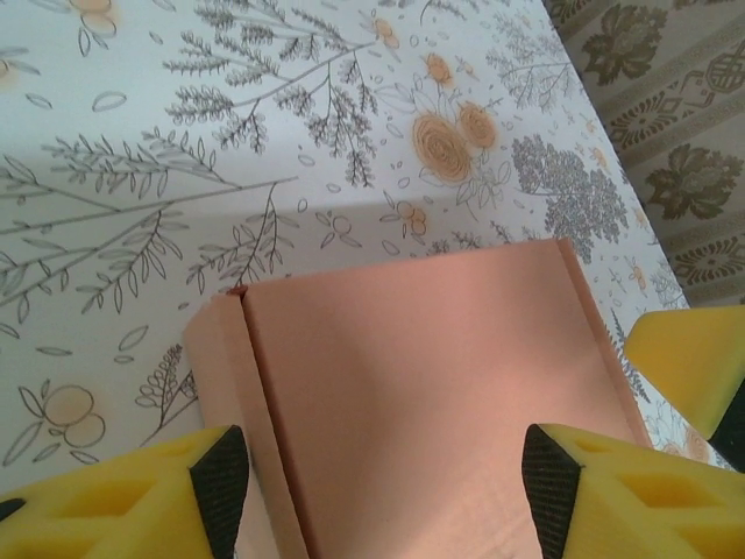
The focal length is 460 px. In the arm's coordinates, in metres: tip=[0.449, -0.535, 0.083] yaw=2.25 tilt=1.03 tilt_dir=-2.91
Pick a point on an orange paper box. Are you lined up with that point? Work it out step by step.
Orange paper box: at (384, 387)
Going straight down, the gripper lands at: (344, 451)
Offset right in the picture ≈ 0.011 m
Offset up in the picture ≈ 0.015 m
Picture right, in the arm's axes = (cos(yaw), sin(yaw)) = (cos(2.25), sin(2.25)) = (-0.628, 0.778)
Picture up, in the arm's axes = (-sin(yaw), cos(yaw)) = (-0.778, -0.628)
Move = offset right · picture right + offset up · picture up = 0.011 · (-0.628, 0.778) + 0.015 · (-0.778, -0.628) = (-0.019, -0.001) m
Target = tip + move = (0.449, -0.535) + (-0.019, -0.001) = (0.430, -0.536) m
Length of the move = √((-0.019)² + (-0.001)²) = 0.019 m
Lined up (within 0.02 m)? 0.019 < 0.02, so yes
